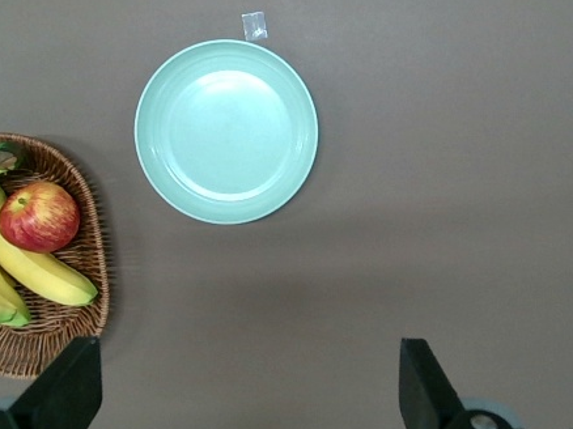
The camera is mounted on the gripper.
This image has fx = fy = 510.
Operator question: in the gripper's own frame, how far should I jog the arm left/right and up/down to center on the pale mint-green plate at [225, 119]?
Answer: Left by 2.2 in; up by 2.7 in.
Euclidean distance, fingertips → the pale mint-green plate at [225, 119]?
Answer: 16.2 in.
